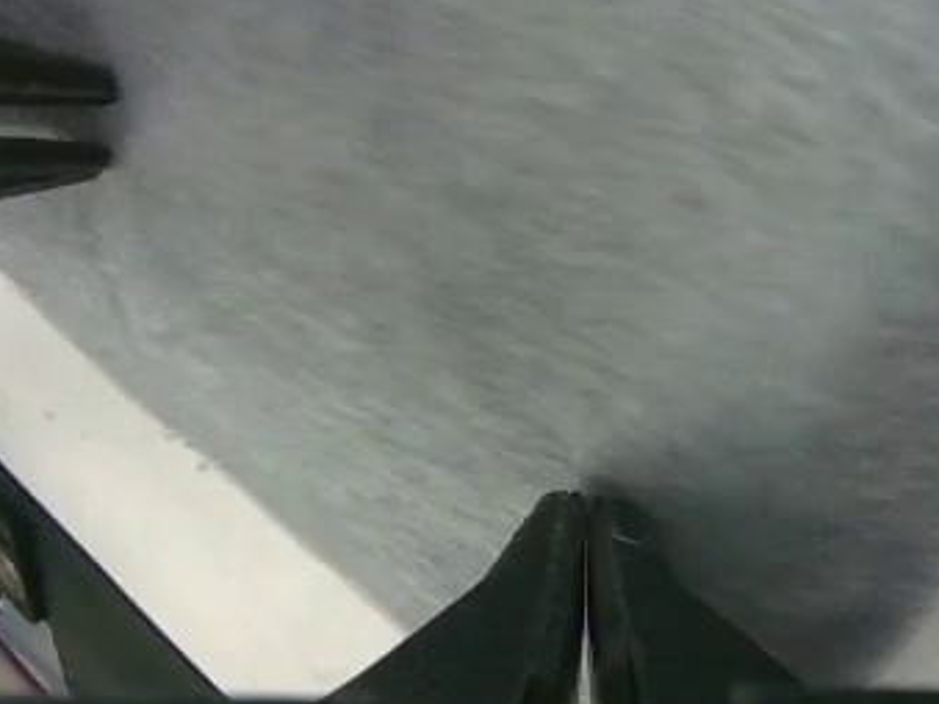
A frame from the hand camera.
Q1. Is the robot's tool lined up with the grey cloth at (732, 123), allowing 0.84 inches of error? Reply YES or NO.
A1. NO

